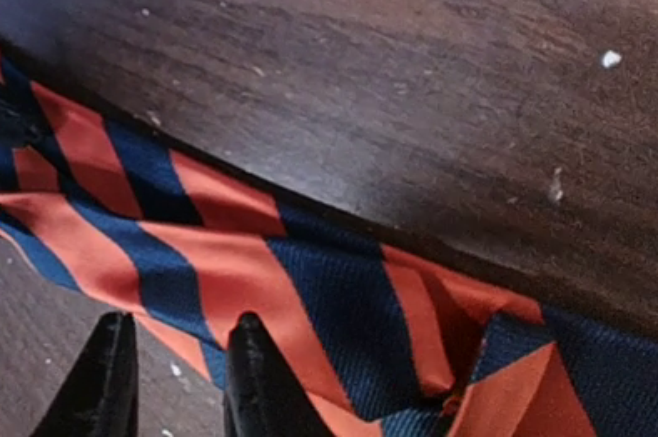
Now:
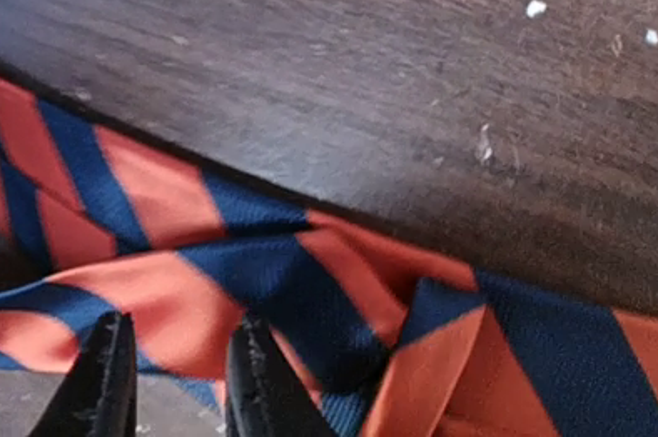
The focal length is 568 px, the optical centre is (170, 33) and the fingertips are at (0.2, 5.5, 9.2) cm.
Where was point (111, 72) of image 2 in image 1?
[186, 98]
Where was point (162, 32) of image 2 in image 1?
[242, 62]
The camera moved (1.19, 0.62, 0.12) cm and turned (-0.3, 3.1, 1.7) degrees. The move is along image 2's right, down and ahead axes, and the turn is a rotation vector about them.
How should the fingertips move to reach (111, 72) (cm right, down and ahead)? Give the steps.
In image 1: (186, 98)
Lens distortion: small
Without the rotation = (186, 98) rotated by (0.3, -3.1, -1.7) degrees = (157, 95)
Parallax in x = 157 - 111 = 46 px
Pixels from centre = 157 - 170 = -13 px
Depth = (focal length * move right - pixels from centre * move ahead) / parallax = (568 * 1.19 - (-13) * 0.12) / 46 = (675.92 - (-1.56)) / 46 = 677.48 / 46 = 14.7 cm
Right of the camera = (x - centre x) * depth / focal length = (111 - 170) * 14.7 / 568 = -1.5 cm
Down from the camera = (y - centre y) * depth / focal length = (72 - 33) * 14.7 / 568 = 1.0 cm
From the fingertips = (right, down, depth) - fingertips = (-1.5, 1.0, 14.7) - (0.2, 5.5, 9.2) = (-1.7, -4.5, 5.5) cm
Between the fingers? no
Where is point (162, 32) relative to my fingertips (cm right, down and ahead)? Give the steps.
In image 1: (242, 62)
Lens distortion: small
Without the rotation = (242, 62) rotated by (0.3, -3.1, -1.7) degrees = (212, 57)
Parallax in x = 212 - 162 = 50 px
Pixels from centre = 212 - 170 = 42 px
Depth = (focal length * move right - pixels from centre * move ahead) / parallax = (568 * 1.19 - 42 * 0.12) / 50 = (675.92 - 5.04) / 50 = 670.88 / 50 = 13.4 cm
Right of the camera = (x - centre x) * depth / focal length = (162 - 170) * 13.4 / 568 = -0.2 cm
Down from the camera = (y - centre y) * depth / focal length = (32 - 33) * 13.4 / 568 = 0.0 cm
From the fingertips = (right, down, depth) - fingertips = (-0.2, 0.0, 13.4) - (0.2, 5.5, 9.2) = (-0.4, -5.5, 4.2) cm
Between the fingers? no
